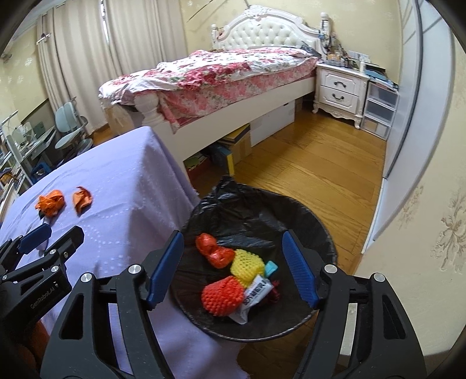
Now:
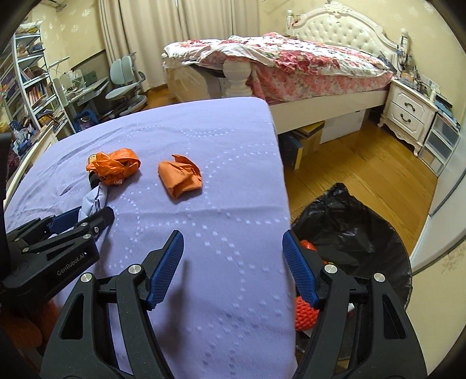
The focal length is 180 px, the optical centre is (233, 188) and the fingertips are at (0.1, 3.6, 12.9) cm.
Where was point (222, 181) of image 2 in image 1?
[101, 196]
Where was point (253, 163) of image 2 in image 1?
[119, 179]
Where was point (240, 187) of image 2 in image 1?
[109, 197]
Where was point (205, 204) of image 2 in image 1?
[90, 212]
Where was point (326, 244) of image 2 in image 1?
[233, 234]
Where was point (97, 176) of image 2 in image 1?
[42, 212]
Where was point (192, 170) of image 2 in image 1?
[84, 194]
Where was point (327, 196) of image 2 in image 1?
[215, 190]
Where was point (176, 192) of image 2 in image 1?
[78, 209]
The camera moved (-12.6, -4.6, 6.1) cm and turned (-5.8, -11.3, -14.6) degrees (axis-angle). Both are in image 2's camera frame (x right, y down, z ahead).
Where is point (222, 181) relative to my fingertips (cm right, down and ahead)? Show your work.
Match in image 1: (101, 196)
Lens distortion: too large to triangulate
Estimated depth ≈ 17.1 cm
Right of the camera = (x - centre x) * depth / focal length = (222 - 233) * 17.1 / 180 = -1.0 cm
Down from the camera = (y - centre y) * depth / focal length = (181 - 188) * 17.1 / 180 = -0.7 cm
Offset = (right, down, depth) - fingertips = (-1.0, -0.7, 17.1) - (0.1, 3.6, 12.9) = (-1.1, -4.3, 4.2) cm
Between the fingers? no
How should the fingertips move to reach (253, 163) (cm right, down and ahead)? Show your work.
Match in image 1: (119, 179)
Lens distortion: too large to triangulate
Estimated depth ≈ 18.3 cm
Right of the camera = (x - centre x) * depth / focal length = (253 - 233) * 18.3 / 180 = 2.0 cm
Down from the camera = (y - centre y) * depth / focal length = (163 - 188) * 18.3 / 180 = -2.5 cm
Offset = (right, down, depth) - fingertips = (2.0, -2.5, 18.3) - (0.1, 3.6, 12.9) = (1.9, -6.1, 5.4) cm
Between the fingers? no
